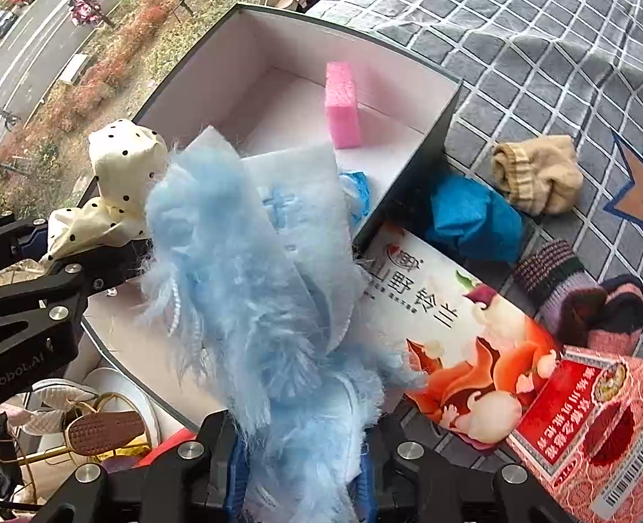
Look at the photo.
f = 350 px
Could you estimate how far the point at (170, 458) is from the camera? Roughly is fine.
68 mm
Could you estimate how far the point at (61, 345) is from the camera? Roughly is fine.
84 mm
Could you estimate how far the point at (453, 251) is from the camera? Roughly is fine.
227 mm
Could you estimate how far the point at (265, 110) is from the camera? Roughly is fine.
316 mm
